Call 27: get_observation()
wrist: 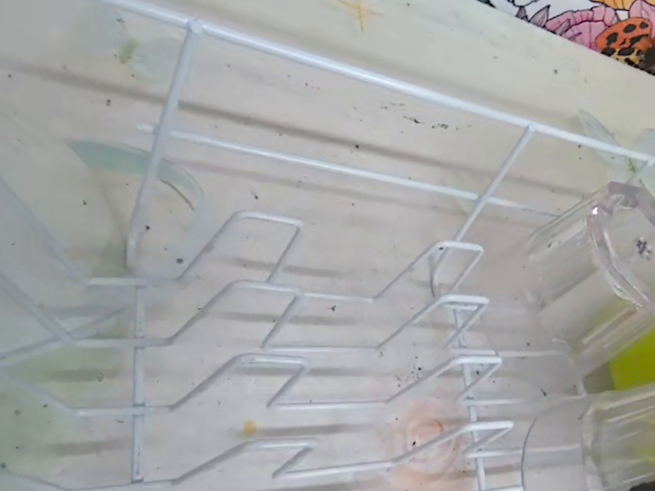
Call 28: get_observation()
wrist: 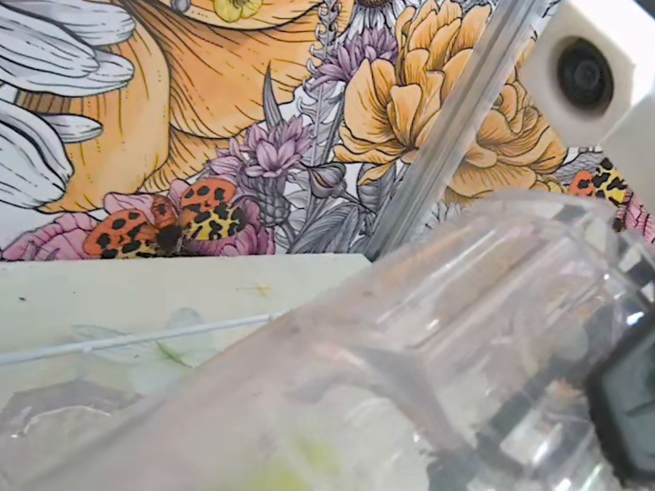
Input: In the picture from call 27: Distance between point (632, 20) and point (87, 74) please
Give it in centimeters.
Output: My estimate is 44.2 cm.
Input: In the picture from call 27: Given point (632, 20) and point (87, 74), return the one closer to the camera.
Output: Point (87, 74) is in front.
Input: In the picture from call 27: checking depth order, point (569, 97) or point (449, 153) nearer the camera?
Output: Point (449, 153) is the nearer one.
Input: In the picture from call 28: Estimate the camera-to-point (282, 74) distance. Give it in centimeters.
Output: I'd say 62.9 cm.
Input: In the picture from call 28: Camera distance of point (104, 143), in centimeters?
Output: Roughly 57.0 cm from the viewpoint.
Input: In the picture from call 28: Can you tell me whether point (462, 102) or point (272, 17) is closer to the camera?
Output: Point (272, 17).
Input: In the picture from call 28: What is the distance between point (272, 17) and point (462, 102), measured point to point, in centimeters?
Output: Approximately 29.8 cm.
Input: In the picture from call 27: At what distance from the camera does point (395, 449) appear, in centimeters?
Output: The camera is 30.8 cm from point (395, 449).
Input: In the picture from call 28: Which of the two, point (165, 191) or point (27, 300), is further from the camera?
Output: Point (165, 191) is more distant.
